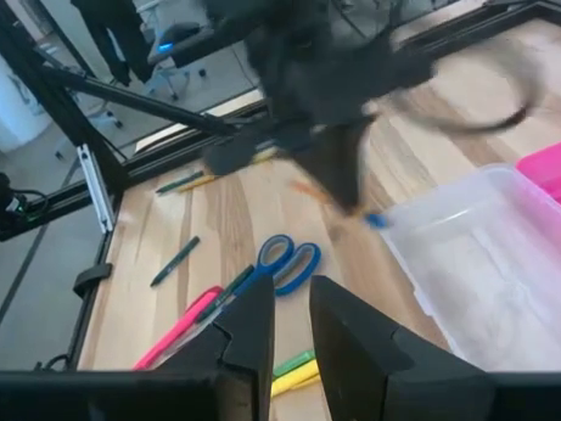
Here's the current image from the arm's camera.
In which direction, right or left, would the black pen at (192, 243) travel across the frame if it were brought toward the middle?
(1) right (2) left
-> (1)
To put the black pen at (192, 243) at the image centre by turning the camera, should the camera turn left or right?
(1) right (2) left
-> (2)
